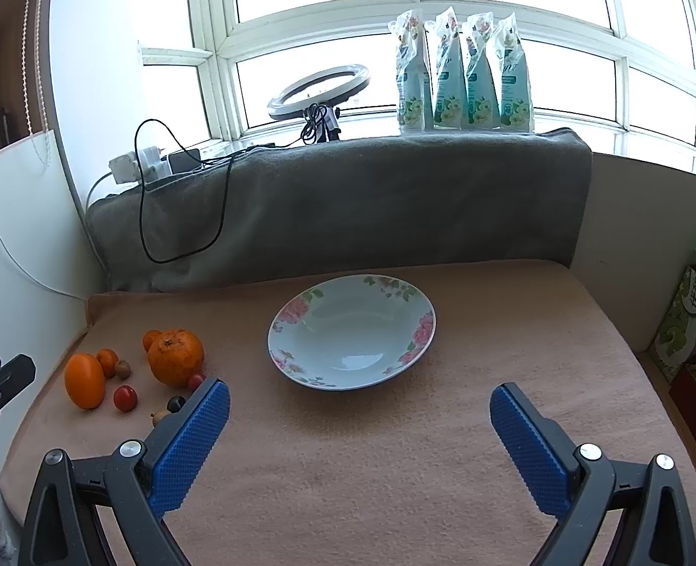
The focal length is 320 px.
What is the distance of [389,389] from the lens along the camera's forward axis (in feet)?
0.930

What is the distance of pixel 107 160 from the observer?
0.479m

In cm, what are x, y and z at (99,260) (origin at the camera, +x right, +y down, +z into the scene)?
(-49.1, -4.9, 47.7)

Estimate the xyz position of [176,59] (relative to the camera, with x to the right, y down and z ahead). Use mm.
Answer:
(-542, -704, 695)

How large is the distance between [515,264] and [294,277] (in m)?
0.318

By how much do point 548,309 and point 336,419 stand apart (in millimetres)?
278

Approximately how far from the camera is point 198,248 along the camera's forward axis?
429mm

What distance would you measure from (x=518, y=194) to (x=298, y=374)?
0.337m

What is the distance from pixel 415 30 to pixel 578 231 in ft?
1.308

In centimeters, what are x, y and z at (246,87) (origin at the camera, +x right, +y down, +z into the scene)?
(-38.8, -74.3, 99.0)

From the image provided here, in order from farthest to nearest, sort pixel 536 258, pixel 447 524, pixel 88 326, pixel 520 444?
pixel 88 326, pixel 536 258, pixel 447 524, pixel 520 444

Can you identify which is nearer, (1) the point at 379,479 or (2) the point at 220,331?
(1) the point at 379,479

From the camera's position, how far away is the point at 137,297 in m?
0.478

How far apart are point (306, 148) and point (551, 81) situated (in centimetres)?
112.5

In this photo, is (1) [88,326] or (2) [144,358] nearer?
(2) [144,358]

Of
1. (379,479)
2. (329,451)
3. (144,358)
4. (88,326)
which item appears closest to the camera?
(379,479)

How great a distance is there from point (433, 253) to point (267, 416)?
0.293 metres

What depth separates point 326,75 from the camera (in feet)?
2.203

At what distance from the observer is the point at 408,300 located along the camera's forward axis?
1.162ft

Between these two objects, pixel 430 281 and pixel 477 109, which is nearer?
pixel 430 281

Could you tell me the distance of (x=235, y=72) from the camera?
933 millimetres

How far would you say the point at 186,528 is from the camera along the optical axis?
17.4cm

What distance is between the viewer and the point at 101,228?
43.5 cm
